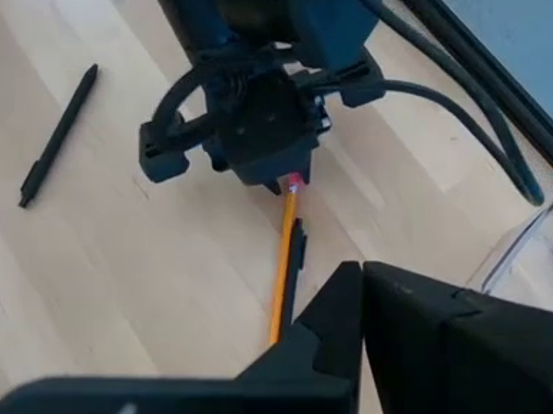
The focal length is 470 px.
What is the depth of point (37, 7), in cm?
45.0
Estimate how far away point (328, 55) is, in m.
0.241
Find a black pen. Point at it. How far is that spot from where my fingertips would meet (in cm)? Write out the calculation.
Where the fingertips would meet: pixel (355, 286), depth ≈ 10.9 cm
Black pen: pixel (40, 168), depth ≈ 39.8 cm
Forward = object depth - fingertip depth = 39.8 - 10.9 = 28.9 cm
Right of the fingertips ≈ -24.3 cm
Down from the fingertips ≈ -5.2 cm
Straight-line distance = √(forward² + right² + down²) = √(28.9² + (-24.3)² + (-5.2)²) = 38.1 cm
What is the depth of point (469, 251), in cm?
40.1
